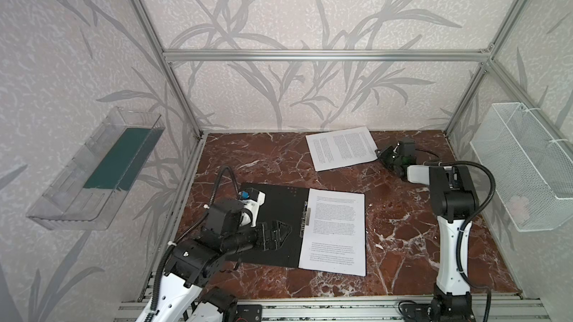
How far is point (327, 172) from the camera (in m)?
1.094
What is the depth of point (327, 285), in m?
0.817
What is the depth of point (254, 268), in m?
0.850
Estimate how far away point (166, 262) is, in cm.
48.9
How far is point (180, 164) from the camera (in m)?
1.141
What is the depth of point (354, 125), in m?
1.256
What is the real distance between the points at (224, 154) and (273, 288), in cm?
60.5
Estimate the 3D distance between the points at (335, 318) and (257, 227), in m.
0.390
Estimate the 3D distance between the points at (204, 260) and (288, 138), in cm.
79.1
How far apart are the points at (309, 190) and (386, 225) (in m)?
0.313
